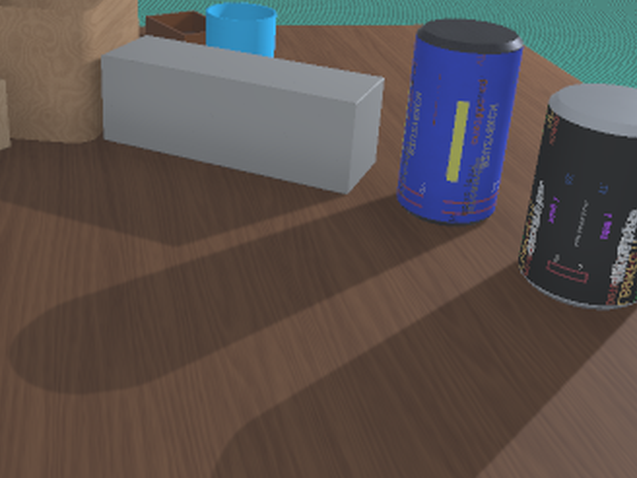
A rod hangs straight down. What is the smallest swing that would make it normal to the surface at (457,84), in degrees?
About 90°
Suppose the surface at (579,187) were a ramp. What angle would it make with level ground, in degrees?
About 90°
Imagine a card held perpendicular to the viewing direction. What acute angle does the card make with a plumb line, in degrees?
About 28°
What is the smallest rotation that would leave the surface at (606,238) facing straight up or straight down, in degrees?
About 90°
